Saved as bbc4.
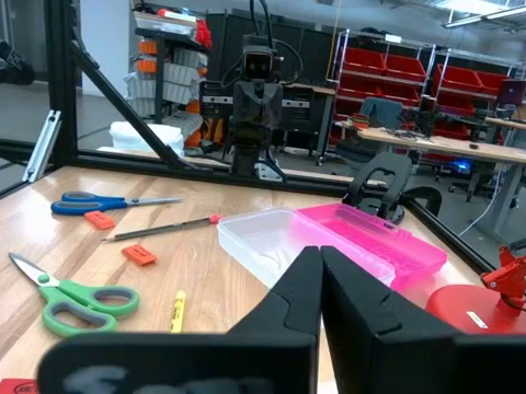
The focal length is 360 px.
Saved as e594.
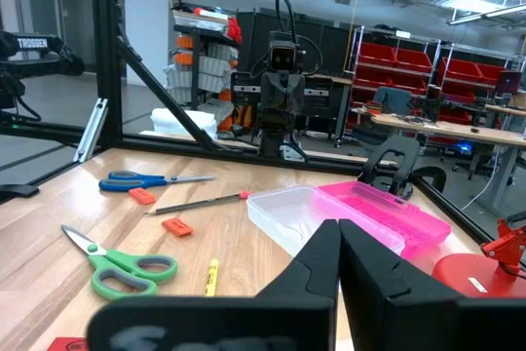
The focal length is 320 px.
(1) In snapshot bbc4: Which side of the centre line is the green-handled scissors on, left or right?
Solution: left
